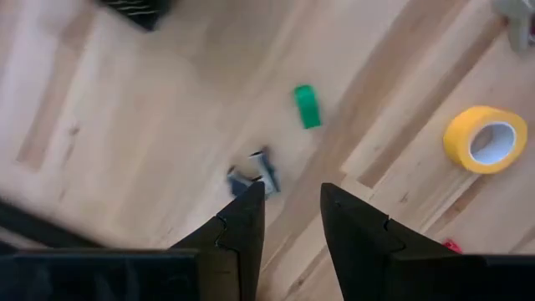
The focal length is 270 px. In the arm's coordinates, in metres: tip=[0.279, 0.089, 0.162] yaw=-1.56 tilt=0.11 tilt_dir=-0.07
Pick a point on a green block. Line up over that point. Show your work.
Green block: pixel (307, 106)
Spot straight below the gripper: (278, 132)
Gap right in the picture ≈ 0.024 m
Gap up in the picture ≈ 0.027 m
Picture right, in the arm's axes = (cos(yaw), sin(yaw)) = (cos(-1.56), sin(-1.56)) = (0.011, -1.000)
Picture up, in the arm's axes = (-sin(yaw), cos(yaw)) = (1.000, 0.011)
Move = gap right × picture right + gap up × picture up = 0.024 × (0.011, -1.000) + 0.027 × (1.000, 0.011) = (0.027, -0.024) m
Goal = tip + move = (0.279, 0.089) + (0.027, -0.024) = (0.306, 0.065) m
Distance to move = √(0.027² + (-0.024)²) = 0.036 m
Lined up already (within 0.02 m)? 0.036 ≥ 0.02, so no
